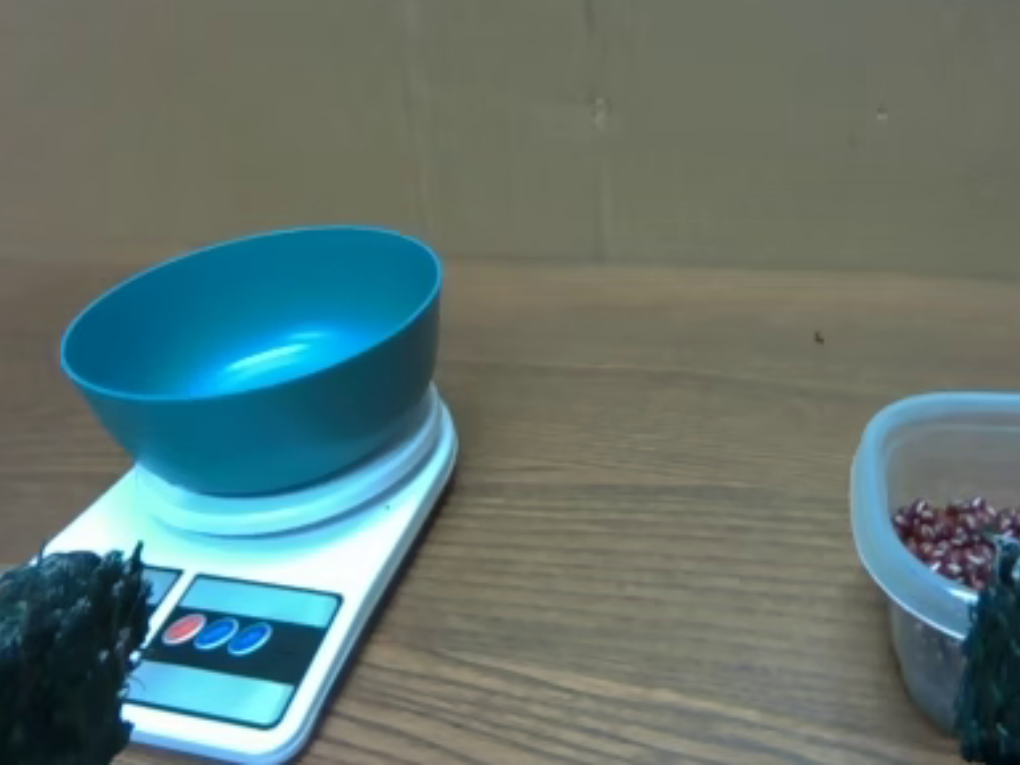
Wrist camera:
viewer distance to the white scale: 34 centimetres.
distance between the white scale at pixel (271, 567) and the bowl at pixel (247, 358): 14 centimetres.
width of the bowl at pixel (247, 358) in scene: 14 centimetres.
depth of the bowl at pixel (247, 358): 45 centimetres.
